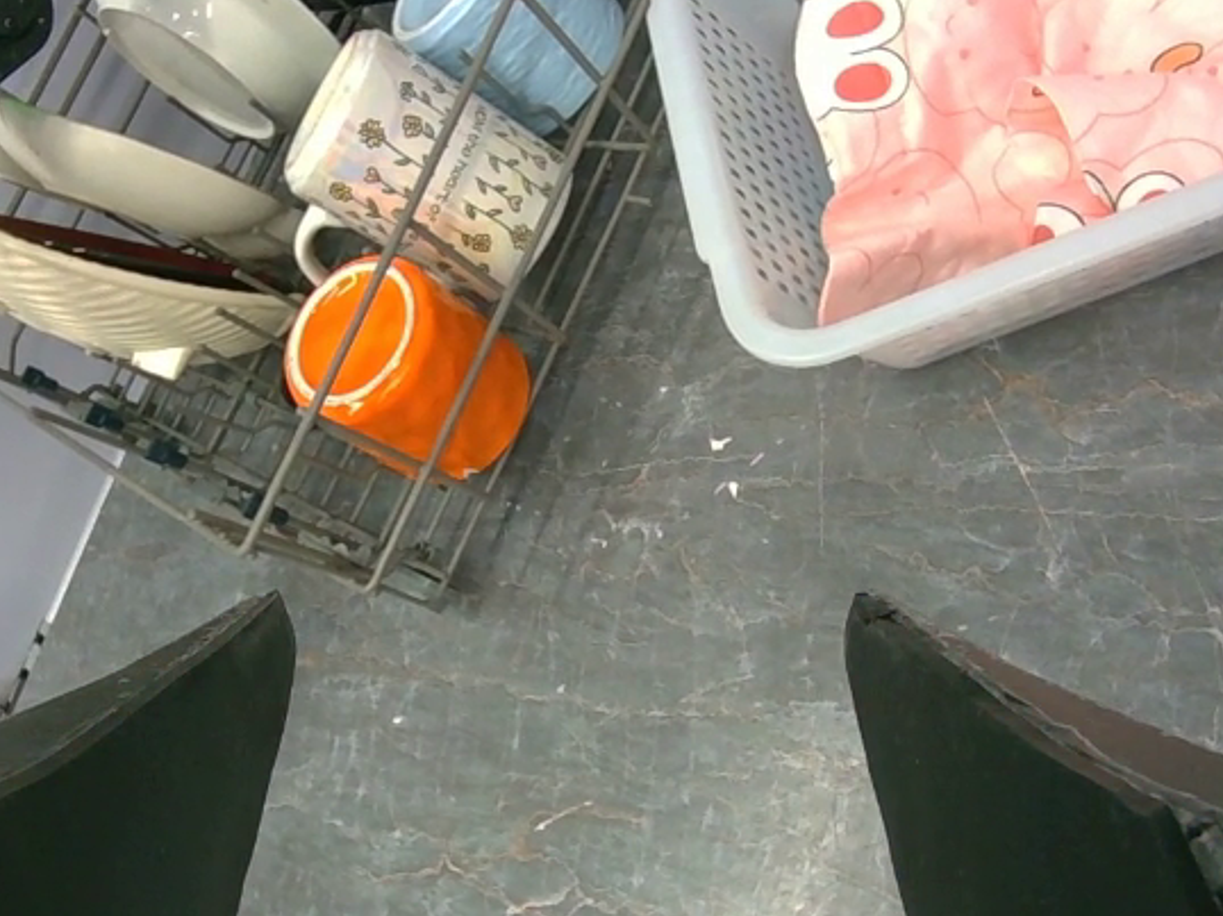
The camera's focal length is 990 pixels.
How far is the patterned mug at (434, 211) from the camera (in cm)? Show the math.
Actual size ~ 12.1 cm
Endpoints: (301, 128), (526, 269)
Size in the image = sqrt((526 - 301)**2 + (269 - 128)**2) = 266 px
Distance = focal length * actual size / size in the image = 990 * 12.1 / 266 = 45.0 cm
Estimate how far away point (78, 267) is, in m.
0.503
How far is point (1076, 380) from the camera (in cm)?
39.2
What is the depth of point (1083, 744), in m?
0.088
